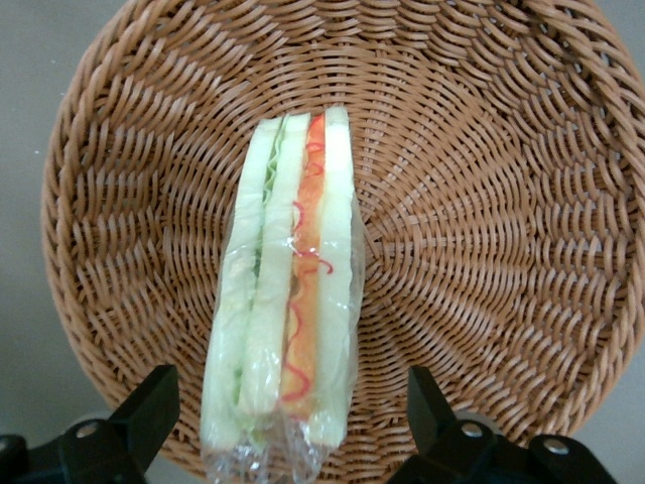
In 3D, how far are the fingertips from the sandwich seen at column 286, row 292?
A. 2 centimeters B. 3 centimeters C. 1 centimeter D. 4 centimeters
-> D
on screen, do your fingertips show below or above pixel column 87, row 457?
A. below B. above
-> B
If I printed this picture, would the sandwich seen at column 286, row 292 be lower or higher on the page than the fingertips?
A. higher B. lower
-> A
